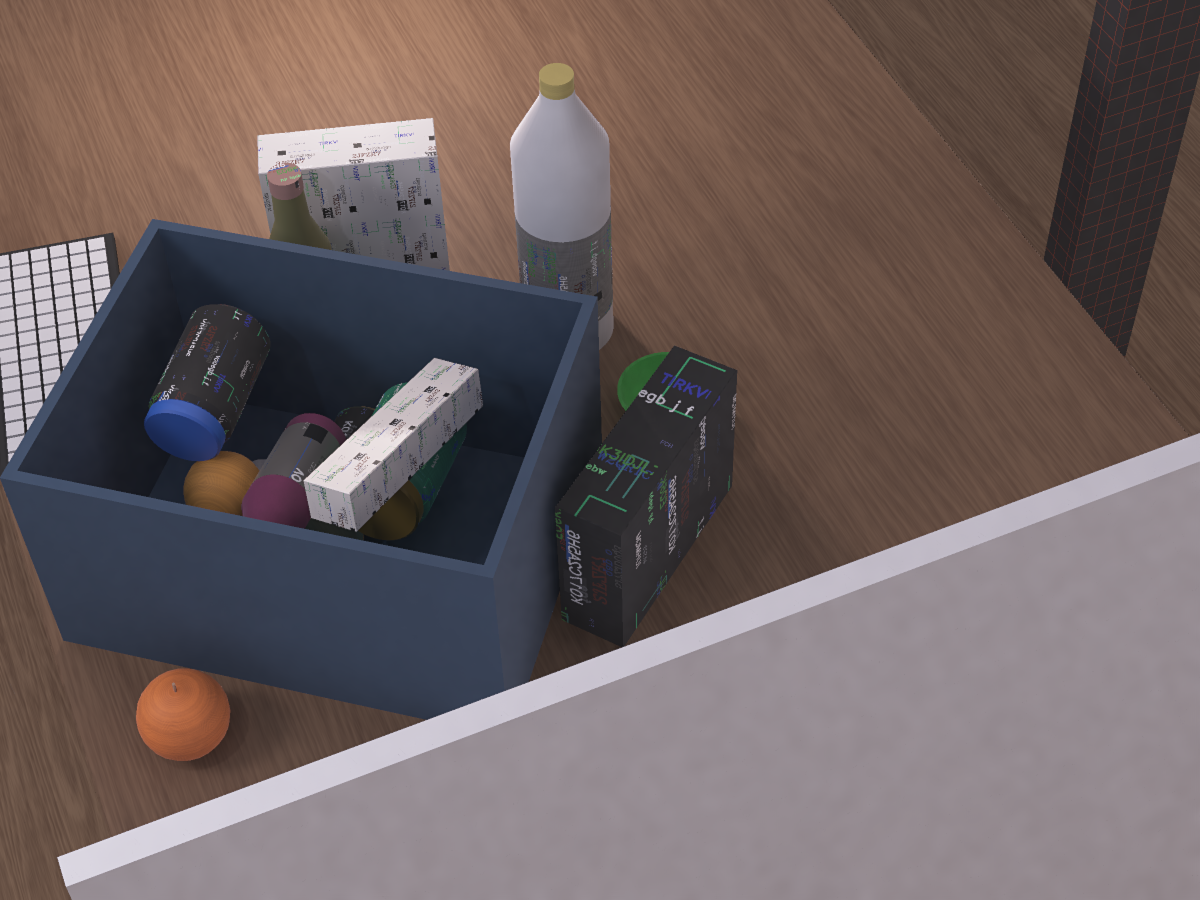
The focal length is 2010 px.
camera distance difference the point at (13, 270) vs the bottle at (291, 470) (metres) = 0.34
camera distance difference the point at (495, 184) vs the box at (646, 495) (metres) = 0.47
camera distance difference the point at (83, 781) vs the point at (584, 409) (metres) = 1.00
